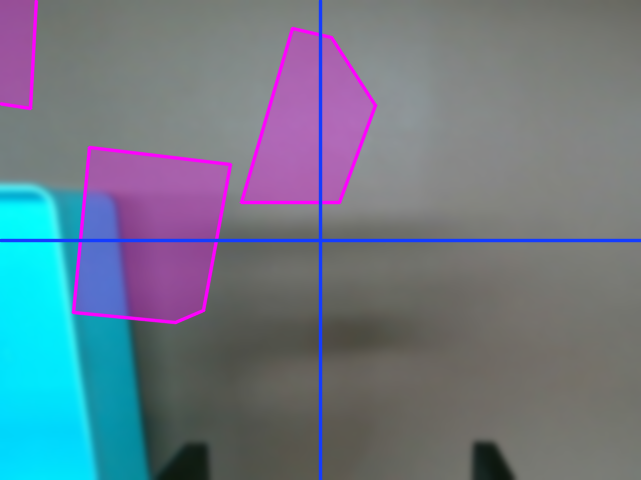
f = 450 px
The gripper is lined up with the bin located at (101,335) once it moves 0.209 metres to the left and 0.000 metres up.
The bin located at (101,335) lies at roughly 0.362 metres from the camera.
